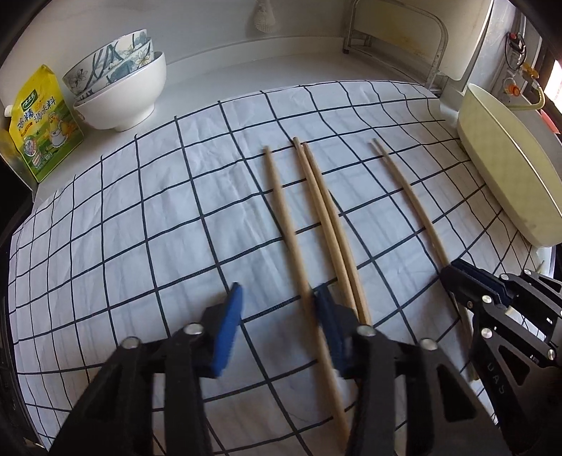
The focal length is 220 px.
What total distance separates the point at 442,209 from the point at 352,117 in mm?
125

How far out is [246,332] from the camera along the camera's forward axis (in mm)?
105

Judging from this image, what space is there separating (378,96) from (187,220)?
0.787ft

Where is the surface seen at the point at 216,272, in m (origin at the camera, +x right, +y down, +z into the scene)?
(-0.037, 0.026, 0.120)

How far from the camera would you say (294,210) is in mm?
142

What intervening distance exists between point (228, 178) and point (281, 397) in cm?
14.5

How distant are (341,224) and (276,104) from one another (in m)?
0.131

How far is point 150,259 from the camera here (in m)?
0.123

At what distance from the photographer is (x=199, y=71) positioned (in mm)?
259

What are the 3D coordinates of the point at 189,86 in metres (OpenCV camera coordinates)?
(-0.129, -0.202, 0.242)

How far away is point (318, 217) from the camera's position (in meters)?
0.139

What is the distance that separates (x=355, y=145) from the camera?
174mm

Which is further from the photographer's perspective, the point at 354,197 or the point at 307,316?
the point at 354,197

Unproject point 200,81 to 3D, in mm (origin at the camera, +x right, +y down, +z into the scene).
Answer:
(-115, -213, 248)

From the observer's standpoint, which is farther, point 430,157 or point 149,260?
point 430,157

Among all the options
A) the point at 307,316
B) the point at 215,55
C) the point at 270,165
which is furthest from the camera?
the point at 215,55

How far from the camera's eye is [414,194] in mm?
151

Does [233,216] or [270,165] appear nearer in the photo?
[233,216]

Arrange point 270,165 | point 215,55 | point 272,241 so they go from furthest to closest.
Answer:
1. point 215,55
2. point 270,165
3. point 272,241

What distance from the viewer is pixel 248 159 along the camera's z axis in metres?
0.161

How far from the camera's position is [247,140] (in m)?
0.170

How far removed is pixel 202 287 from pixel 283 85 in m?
0.250

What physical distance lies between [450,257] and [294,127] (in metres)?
0.169
